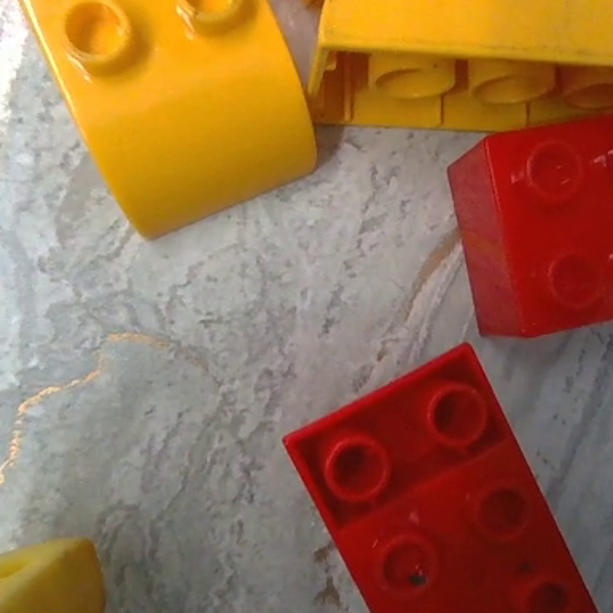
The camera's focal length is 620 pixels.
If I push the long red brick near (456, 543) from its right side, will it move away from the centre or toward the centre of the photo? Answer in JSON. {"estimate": "toward the centre"}
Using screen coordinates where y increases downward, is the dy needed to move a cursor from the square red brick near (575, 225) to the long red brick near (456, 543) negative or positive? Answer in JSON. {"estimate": "positive"}
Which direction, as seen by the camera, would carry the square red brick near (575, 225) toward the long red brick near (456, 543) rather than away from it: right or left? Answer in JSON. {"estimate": "left"}
